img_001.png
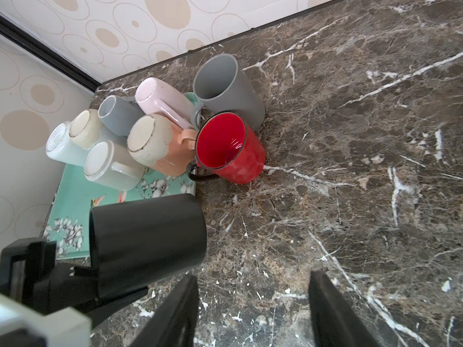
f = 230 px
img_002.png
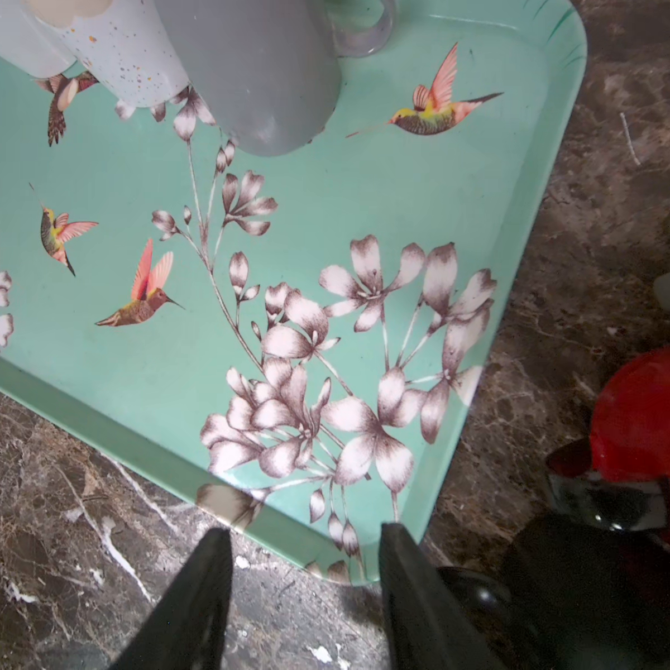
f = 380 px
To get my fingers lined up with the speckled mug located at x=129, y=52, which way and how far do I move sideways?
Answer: 10.0 centimeters left.
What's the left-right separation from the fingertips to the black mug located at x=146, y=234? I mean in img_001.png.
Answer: Looks like 9.5 centimeters left.
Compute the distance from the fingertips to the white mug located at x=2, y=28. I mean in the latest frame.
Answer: About 34.0 centimeters straight-line.
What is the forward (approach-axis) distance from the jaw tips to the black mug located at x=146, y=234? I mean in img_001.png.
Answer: 9.3 centimeters along the approach axis.
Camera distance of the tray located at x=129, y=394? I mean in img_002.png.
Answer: About 25.0 centimeters from the camera.
